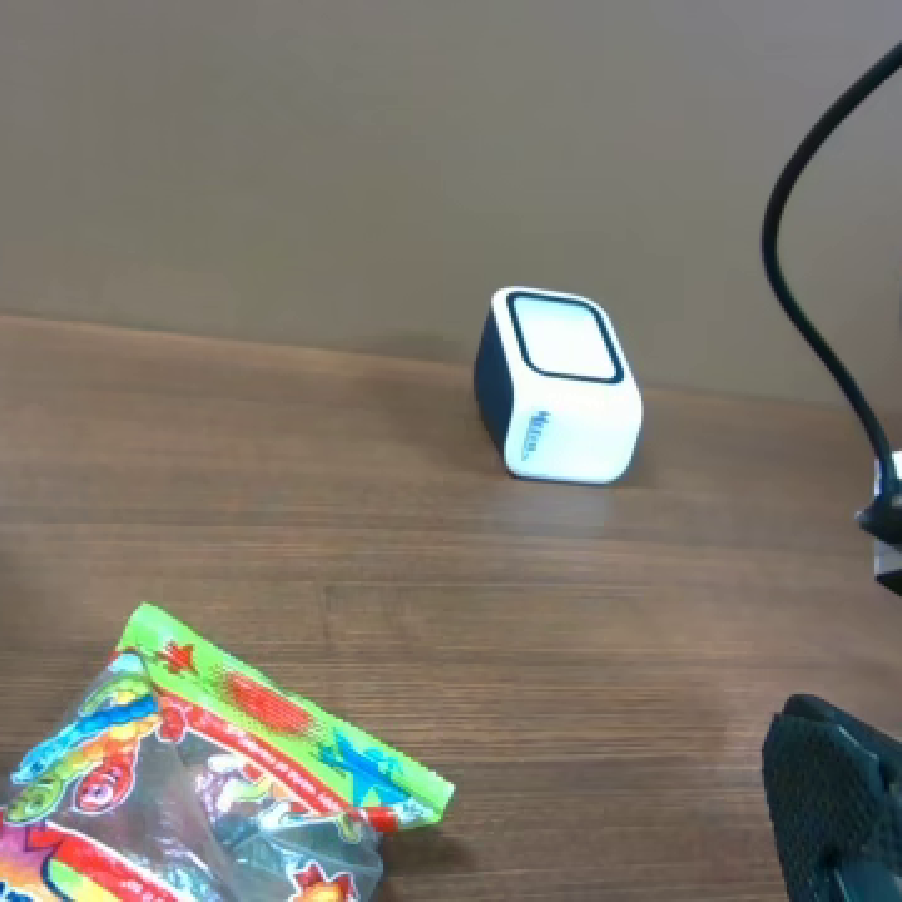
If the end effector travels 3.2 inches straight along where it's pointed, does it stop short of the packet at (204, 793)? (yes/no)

yes

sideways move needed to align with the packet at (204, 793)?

0.052 metres to the left

